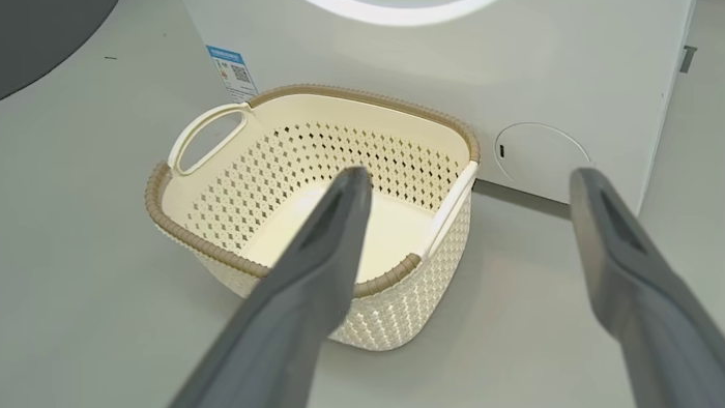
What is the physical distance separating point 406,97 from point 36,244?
47.1 centimetres

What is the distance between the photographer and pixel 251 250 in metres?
0.586

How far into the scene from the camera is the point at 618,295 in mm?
80

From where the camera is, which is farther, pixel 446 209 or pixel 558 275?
pixel 558 275

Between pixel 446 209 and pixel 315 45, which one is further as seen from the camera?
pixel 315 45

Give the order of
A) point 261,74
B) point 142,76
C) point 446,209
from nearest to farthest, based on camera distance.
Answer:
point 446,209, point 261,74, point 142,76

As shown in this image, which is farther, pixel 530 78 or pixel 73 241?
pixel 73 241

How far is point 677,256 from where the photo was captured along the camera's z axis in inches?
18.76

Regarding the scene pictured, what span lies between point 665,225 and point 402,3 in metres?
0.354

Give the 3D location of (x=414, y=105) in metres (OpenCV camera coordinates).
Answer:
(0.051, -0.099, 0.506)

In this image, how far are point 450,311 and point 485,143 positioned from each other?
0.170 metres

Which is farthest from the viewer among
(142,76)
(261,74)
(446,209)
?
(142,76)

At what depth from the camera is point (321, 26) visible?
0.524m

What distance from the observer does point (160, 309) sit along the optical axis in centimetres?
56.7

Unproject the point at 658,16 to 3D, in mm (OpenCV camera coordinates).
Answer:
(212, -134, 329)

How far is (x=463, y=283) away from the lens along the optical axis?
51.0 cm

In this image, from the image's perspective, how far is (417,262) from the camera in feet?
1.220

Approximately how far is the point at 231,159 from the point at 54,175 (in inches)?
13.59

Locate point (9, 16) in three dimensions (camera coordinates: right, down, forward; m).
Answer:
(-0.287, -0.154, 0.443)

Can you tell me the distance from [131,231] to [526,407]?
481 mm

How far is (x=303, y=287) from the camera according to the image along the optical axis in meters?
0.084

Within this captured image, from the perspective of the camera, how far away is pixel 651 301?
0.072 m

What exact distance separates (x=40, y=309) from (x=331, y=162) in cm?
33.3
